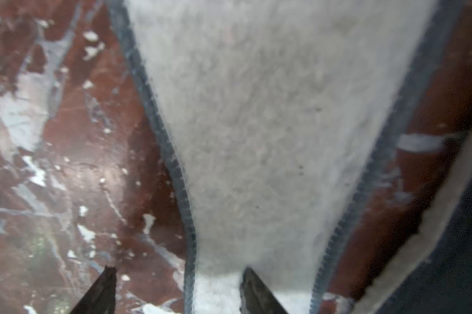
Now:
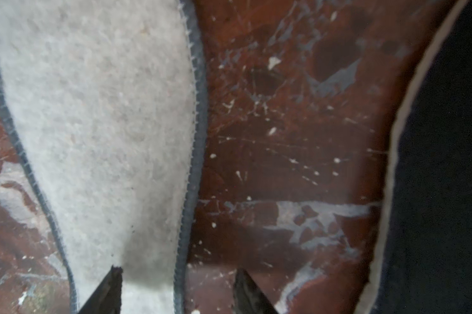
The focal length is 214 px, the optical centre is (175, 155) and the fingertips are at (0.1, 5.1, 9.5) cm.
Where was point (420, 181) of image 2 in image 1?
out of view
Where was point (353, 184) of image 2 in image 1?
[432, 106]
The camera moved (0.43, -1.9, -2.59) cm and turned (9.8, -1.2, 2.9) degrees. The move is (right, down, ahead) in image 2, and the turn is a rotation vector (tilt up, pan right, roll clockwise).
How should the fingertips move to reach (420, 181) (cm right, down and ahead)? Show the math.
Same point in image 1: out of view, so can't triangulate
Depth by eye: about 8.3 cm
Right of the camera = (x - centre x) * depth / focal length = (420 - 175) * 8.3 / 214 = 9.5 cm
Down from the camera = (y - centre y) * depth / focal length = (181 - 155) * 8.3 / 214 = 1.0 cm
Offset = (right, down, depth) - fingertips = (9.5, 1.0, 8.3) - (0.1, 5.1, 9.5) = (9.4, -4.1, -1.2) cm
Would the fingertips close on that exact spot? no
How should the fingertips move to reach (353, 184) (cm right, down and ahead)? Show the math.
Same point in image 1: (432, 106)
Lens distortion: small
With the camera's turn undone = (432, 106) rotated by (-9.8, 1.2, -2.9) degrees = (433, 130)
Disparity in x = 433 - 353 = 80 px
Pixels from centre = 433 - 175 = 258 px
Depth = (focal length * move right - pixels from centre * move ahead) / disparity = (214 * 0.43 - 258 * (-2.59)) / 80 = (92.02 - (-668.22)) / 80 = 760.24 / 80 = 9.5 cm
Right of the camera = (x - centre x) * depth / focal length = (353 - 175) * 9.5 / 214 = 7.9 cm
Down from the camera = (y - centre y) * depth / focal length = (184 - 155) * 9.5 / 214 = 1.3 cm
Offset = (right, down, depth) - fingertips = (7.9, 1.3, 9.5) - (0.1, 5.1, 9.5) = (7.8, -3.8, 0.0) cm
Would the fingertips close on that exact spot? no
